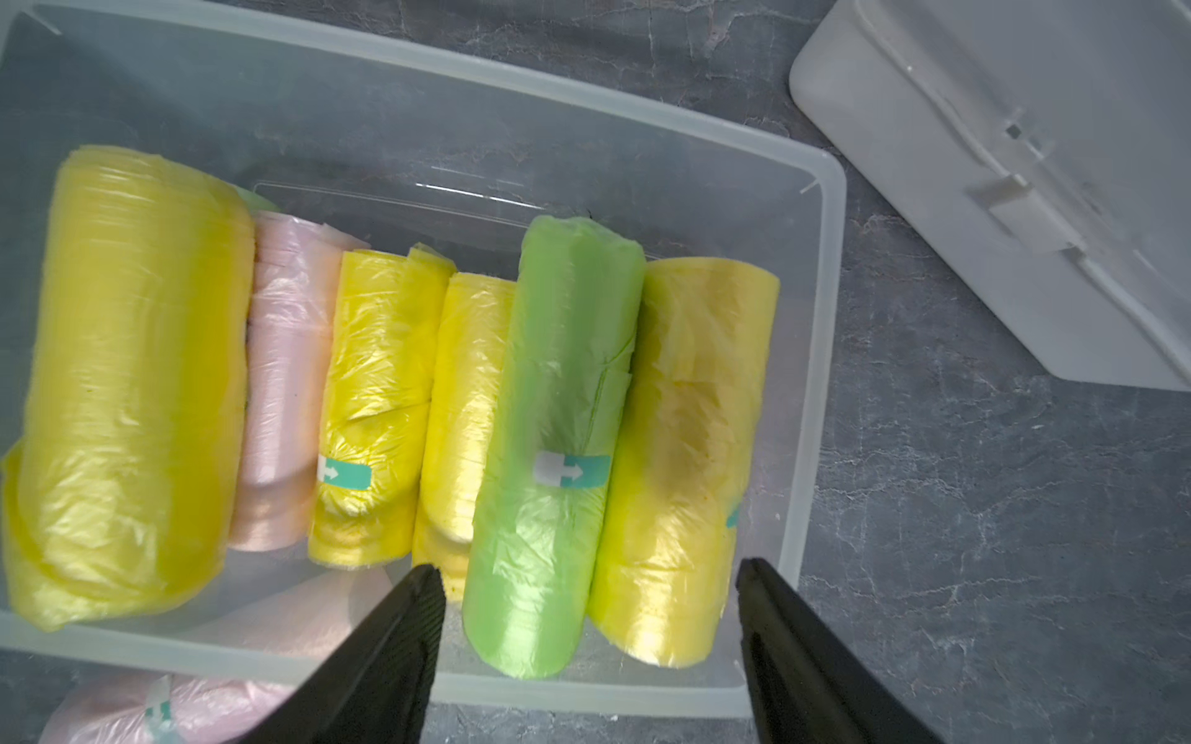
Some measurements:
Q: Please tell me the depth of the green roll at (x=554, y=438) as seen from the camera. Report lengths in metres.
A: About 0.138 m
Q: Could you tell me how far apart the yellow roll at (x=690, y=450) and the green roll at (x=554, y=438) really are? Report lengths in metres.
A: About 0.047 m
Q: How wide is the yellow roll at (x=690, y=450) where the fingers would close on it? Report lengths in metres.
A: About 0.050 m
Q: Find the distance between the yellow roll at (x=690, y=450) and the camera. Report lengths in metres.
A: About 0.143 m
